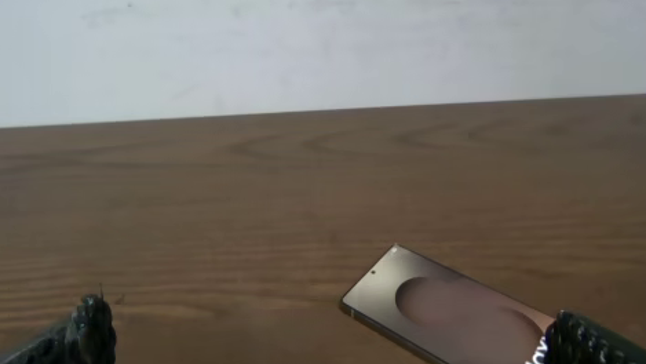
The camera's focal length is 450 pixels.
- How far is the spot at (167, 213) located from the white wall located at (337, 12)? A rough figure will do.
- approx. 319 mm
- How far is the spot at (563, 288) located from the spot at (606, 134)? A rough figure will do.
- approx. 319 mm
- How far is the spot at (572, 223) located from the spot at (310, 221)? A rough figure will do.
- approx. 238 mm
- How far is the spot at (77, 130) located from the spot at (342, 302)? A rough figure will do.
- approx. 442 mm
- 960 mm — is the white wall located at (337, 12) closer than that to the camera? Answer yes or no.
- yes
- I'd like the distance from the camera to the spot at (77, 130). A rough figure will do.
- approx. 575 mm
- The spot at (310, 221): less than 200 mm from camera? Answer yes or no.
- no
